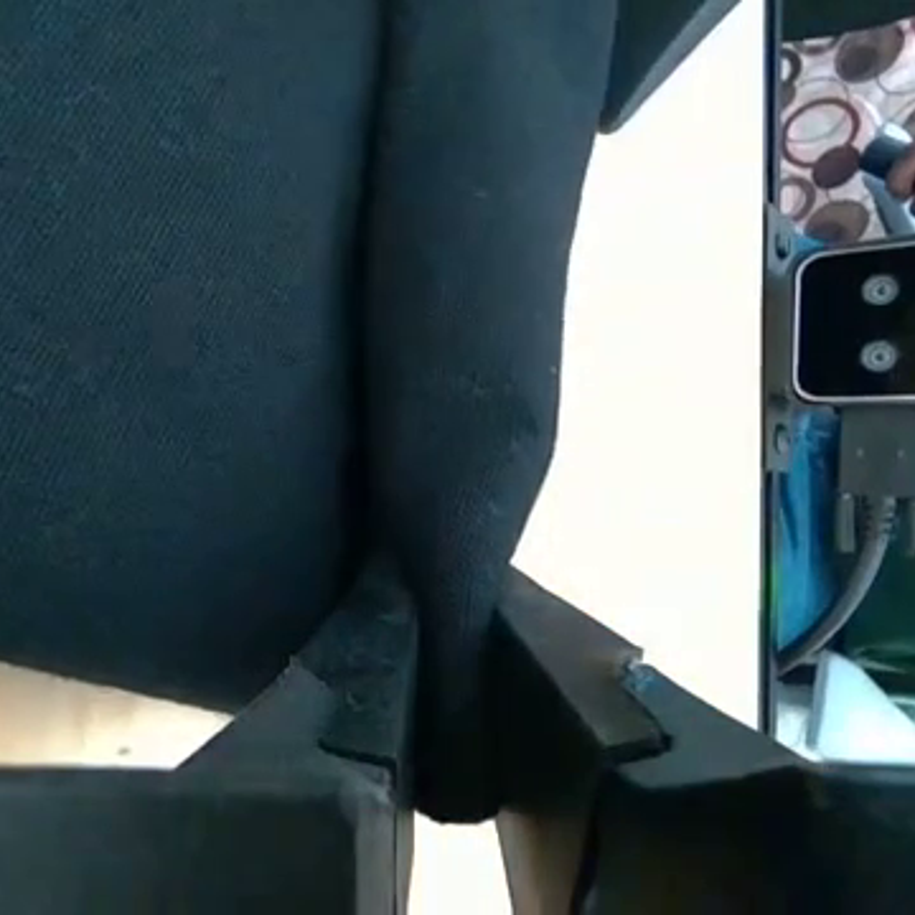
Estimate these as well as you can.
What depth does the camera see the napkin at <438, 573> at?
[A] 0.09 m
[B] 0.05 m
[C] 0.18 m
[A] 0.09 m
Gripper vs the napkin at <438, 573> in the camera picture: move up or move down to point straight at it?
[A] up
[B] down
[A] up
